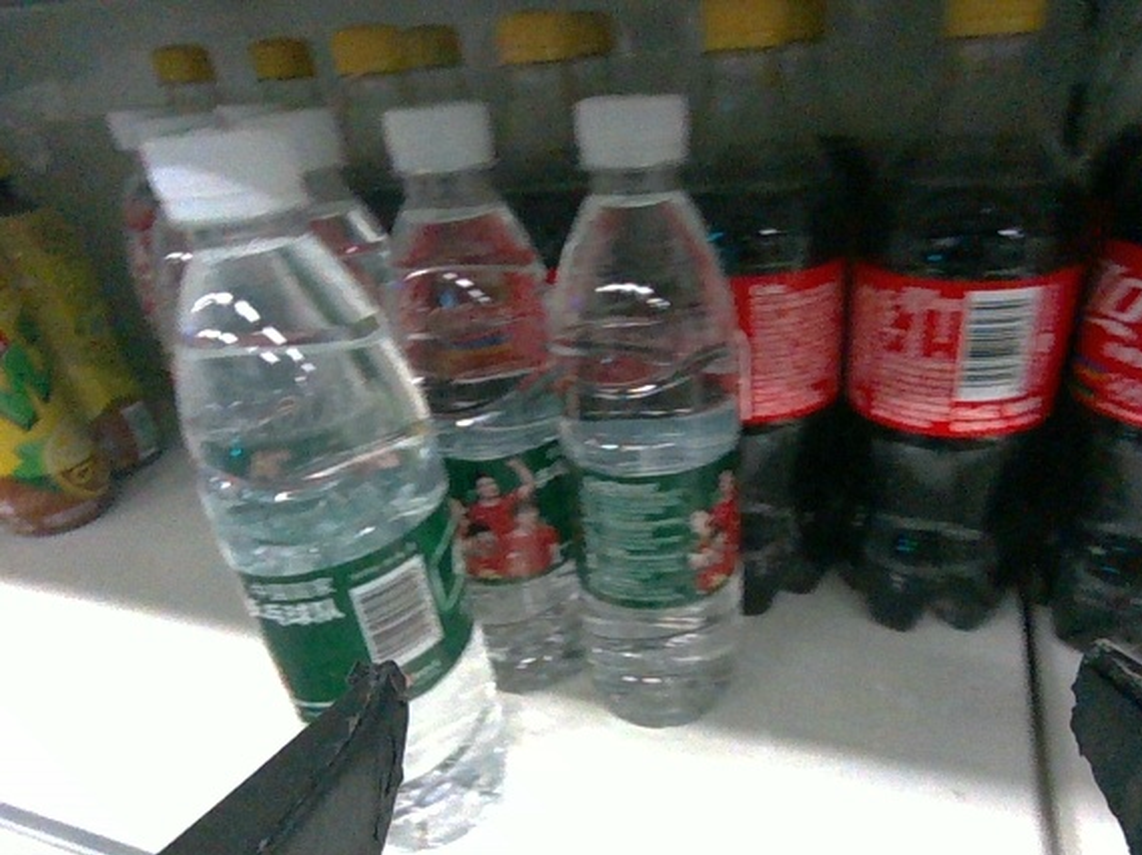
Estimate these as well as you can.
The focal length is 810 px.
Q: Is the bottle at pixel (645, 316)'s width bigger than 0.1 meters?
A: no
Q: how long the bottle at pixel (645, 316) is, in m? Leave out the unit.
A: 0.219
